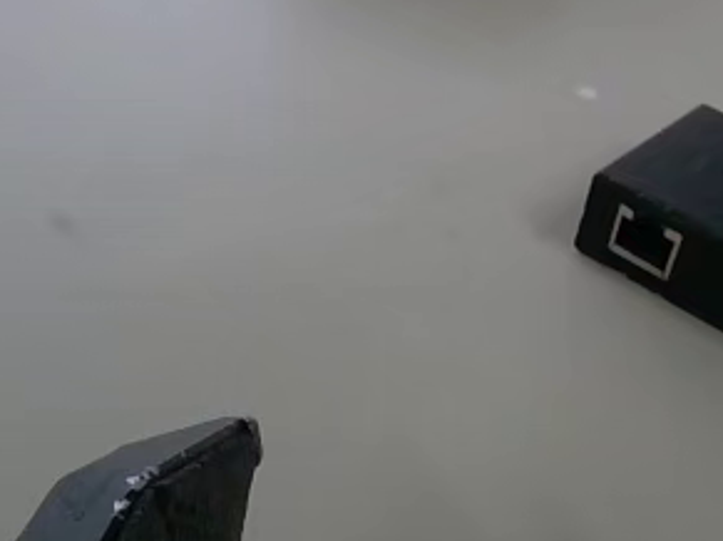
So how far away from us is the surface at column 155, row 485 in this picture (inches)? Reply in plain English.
3.1 inches.

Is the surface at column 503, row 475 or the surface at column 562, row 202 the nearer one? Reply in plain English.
The surface at column 503, row 475 is in front.

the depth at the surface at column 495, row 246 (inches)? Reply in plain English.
Around 7.3 inches.

